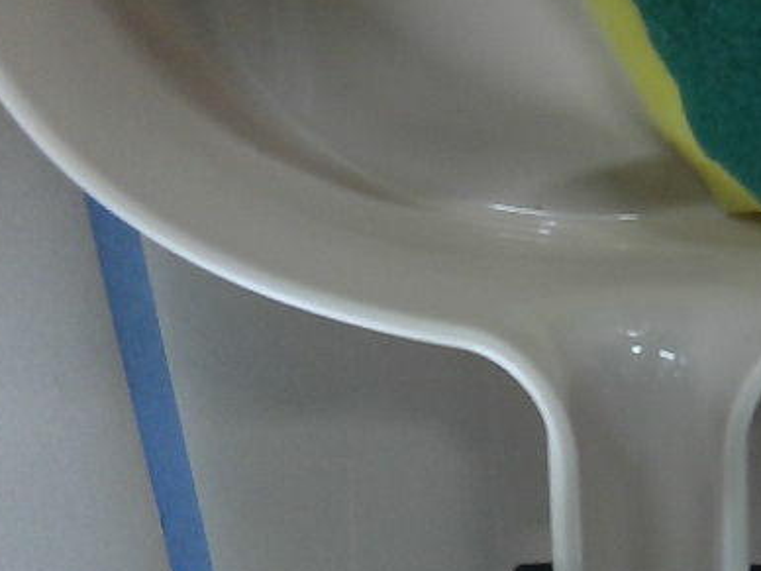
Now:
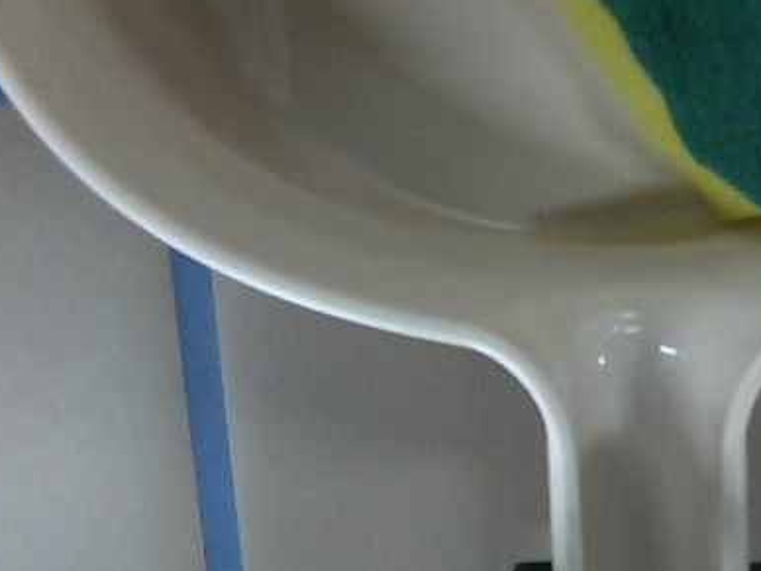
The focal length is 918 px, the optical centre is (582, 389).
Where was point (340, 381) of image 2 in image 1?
[297, 330]
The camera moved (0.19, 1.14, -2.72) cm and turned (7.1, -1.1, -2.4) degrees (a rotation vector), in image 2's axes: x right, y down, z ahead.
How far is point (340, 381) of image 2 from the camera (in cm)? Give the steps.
Match in image 1: (297, 330)
Lens distortion: small
With the camera's turn undone = (297, 330) rotated by (-7.1, 1.1, 2.4) degrees = (317, 432)
Parallax in y = 432 - 381 = 51 px
Pixels from centre = 432 - 389 = 43 px
Depth = (focal length * move down - pixels from centre * move ahead) / parallax = (918 * 1.14 - 43 * (-2.72)) / 51 = (1046.52 - (-116.96)) / 51 = 1163.48 / 51 = 22.8 cm
